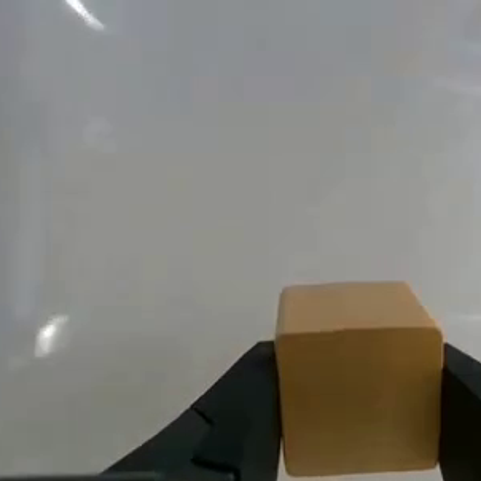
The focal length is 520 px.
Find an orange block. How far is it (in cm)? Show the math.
Position in the image: (357, 341)
Opposite edges: (279, 382), (440, 372)
Size in the image = sqrt((440 - 279)^2 + (382 - 372)^2) = 161 px
True size: about 2.8 cm
Depth = focal length * true size / size in the image = 520 * 2.8 / 161 = 9.0 cm
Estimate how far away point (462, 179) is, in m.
0.258
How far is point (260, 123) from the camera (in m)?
0.224
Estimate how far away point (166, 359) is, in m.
0.196
